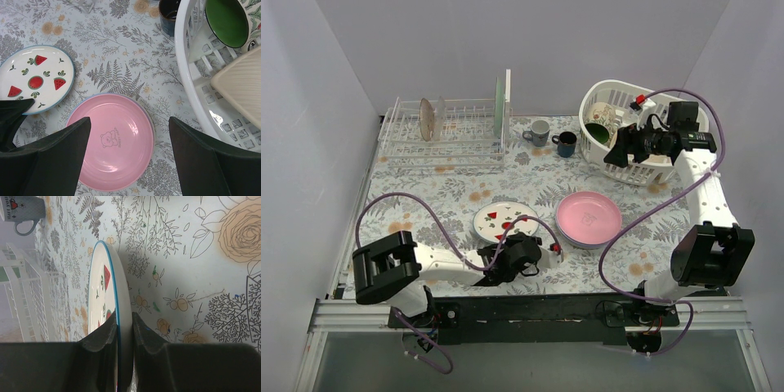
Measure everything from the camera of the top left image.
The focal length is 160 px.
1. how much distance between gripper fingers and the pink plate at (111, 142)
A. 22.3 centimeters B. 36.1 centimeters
A
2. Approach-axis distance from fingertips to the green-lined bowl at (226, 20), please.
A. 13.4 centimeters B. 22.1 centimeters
B
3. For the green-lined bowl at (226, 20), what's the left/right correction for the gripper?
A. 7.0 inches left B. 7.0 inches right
B
